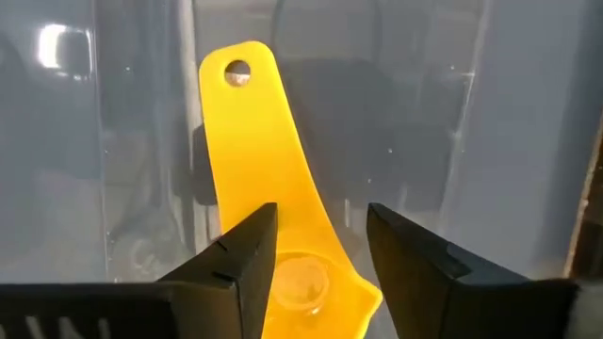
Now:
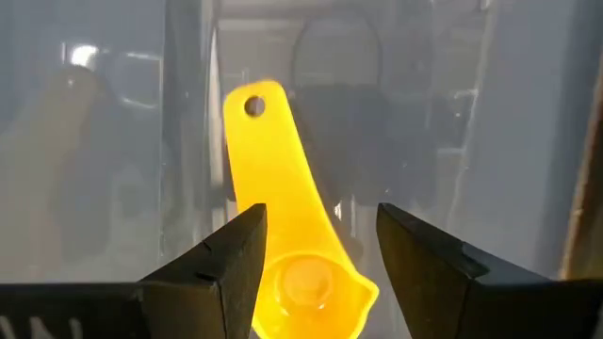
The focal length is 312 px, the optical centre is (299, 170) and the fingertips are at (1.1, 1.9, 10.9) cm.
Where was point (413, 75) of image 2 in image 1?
[408, 52]
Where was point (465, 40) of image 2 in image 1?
[463, 18]
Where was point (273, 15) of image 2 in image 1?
out of view
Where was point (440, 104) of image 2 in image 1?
[436, 85]
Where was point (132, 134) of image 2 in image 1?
[59, 111]
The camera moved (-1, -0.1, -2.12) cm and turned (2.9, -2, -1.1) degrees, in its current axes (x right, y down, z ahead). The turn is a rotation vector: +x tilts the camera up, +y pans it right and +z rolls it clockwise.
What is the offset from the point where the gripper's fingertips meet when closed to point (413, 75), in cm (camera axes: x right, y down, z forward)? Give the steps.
In image 1: (408, 52)
Lens distortion: small
Without the rotation = (408, 52) rotated by (-2.9, 2, 1.1) degrees = (420, 71)
Shift in x = 420 - 413 = 7 px, too small to triangulate
Depth by eye ~ 13.1 cm
Right of the camera = (x - centre x) * depth / focal length = (413 - 299) * 13.1 / 312 = 4.8 cm
Down from the camera = (y - centre y) * depth / focal length = (75 - 170) * 13.1 / 312 = -4.0 cm
Offset = (right, down, depth) - fingertips = (4.8, -4.0, 13.1) - (1.1, 1.9, 10.9) = (3.7, -5.9, 2.2) cm
Would closing now pinch that exact spot? no
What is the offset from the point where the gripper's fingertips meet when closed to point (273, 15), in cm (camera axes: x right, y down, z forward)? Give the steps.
In image 1: out of view, so can't triangulate
Depth by eye ~ 12.8 cm
Right of the camera = (x - centre x) * depth / focal length = (273 - 299) * 12.8 / 312 = -1.1 cm
Down from the camera = (y - centre y) * depth / focal length = (15 - 170) * 12.8 / 312 = -6.4 cm
Offset = (right, down, depth) - fingertips = (-1.1, -6.4, 12.8) - (1.1, 1.9, 10.9) = (-2.2, -8.3, 1.9) cm
Would closing now pinch that exact spot? no
